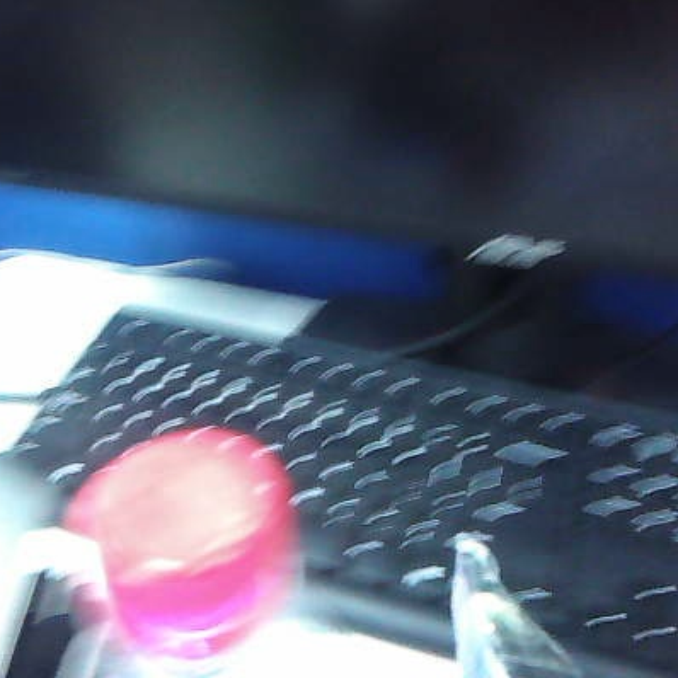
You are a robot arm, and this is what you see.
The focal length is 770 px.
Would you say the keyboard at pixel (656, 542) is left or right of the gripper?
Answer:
right
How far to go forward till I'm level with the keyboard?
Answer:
174 mm
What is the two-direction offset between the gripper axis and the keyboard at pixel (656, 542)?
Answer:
172 mm right, 205 mm down
